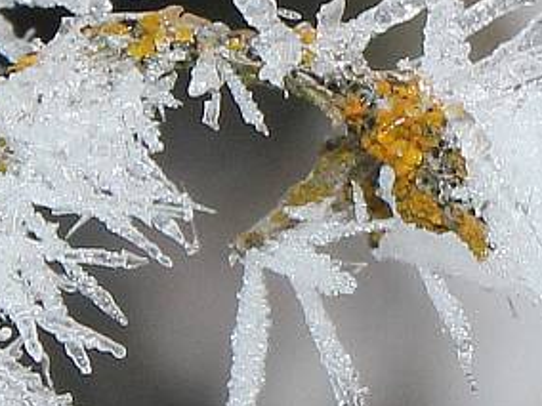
### What distance is the yellow lichen patch at column 415, row 157 from the camera at? Use centimetres.
Maybe 11.7 cm.

### What distance is the icicle-like spike at column 243, row 382 from the camera at? Use centimetres.
Maybe 12.2 cm.

### Please estimate the real-world length of the yellow lichen patch at column 415, row 157, taking its longest visible dimension. Use centimetres.
Somewhere around 1.0 cm.

### If I drew a straight line from the icicle-like spike at column 243, row 382 to the yellow lichen patch at column 415, row 157, how long would it be? Use centimetres.
The distance is about 1.5 cm.

